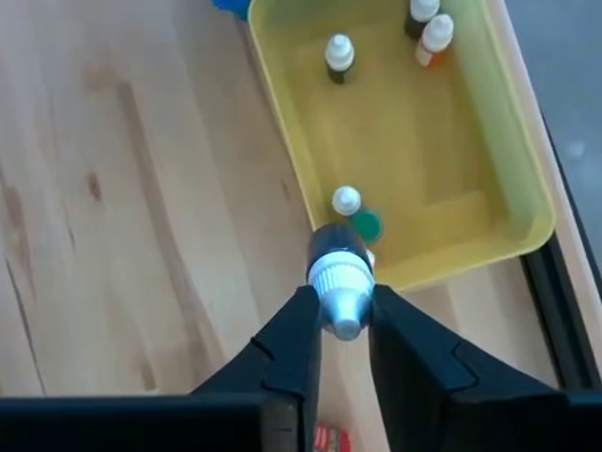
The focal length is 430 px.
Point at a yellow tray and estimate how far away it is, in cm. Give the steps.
Pixel: (473, 147)
Endpoints: (291, 159), (514, 86)
Size in the image = √((514 - 291)² + (159 - 86)²) = 235 px
Physical size ≈ 14.5 cm
Distance from the camera = focal length × physical size / size in the image = 430 × 14.5 / 235 = 26.5 cm
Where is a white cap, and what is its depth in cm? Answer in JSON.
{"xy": [343, 281], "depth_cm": 10.3}
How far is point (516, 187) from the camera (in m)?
0.262
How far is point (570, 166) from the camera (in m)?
1.086
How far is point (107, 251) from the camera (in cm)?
31.7
